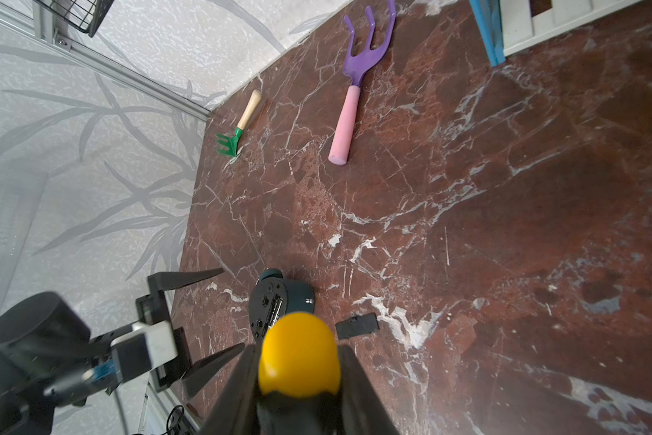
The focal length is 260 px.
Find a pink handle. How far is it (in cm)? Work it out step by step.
Position in the image: (346, 124)
Endpoints: (336, 164), (355, 86)
Apparent size = √((355 − 336)² + (164 − 86)²) = 80 px
Physical size ≈ 10.5 cm
Distance from the camera = focal length × physical size ÷ apparent size = 260 × 10.5 ÷ 80 = 34.1 cm
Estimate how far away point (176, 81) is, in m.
0.730
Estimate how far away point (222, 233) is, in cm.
58.1
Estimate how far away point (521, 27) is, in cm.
22.2
